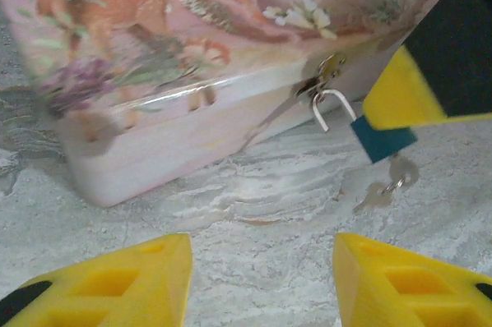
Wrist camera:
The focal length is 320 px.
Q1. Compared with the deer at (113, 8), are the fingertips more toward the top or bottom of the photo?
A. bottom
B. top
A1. A

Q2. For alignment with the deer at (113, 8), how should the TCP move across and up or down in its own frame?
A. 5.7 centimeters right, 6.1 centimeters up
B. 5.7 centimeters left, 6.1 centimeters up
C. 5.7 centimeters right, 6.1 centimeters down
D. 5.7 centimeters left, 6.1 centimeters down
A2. B

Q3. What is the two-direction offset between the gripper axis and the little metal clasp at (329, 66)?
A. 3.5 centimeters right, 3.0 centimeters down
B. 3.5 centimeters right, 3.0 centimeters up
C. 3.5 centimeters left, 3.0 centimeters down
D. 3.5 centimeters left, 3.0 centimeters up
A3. B

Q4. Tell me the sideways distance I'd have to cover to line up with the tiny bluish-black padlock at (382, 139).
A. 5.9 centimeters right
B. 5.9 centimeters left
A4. A

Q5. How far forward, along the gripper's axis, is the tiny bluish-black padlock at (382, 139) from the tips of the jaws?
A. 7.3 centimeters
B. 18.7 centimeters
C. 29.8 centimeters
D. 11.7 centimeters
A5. A

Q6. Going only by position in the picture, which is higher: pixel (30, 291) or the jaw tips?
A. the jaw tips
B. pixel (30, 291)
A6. A

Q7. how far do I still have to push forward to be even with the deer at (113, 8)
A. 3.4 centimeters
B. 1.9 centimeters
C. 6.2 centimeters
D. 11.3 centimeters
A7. C

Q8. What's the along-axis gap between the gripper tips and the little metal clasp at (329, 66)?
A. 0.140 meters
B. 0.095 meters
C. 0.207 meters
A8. B

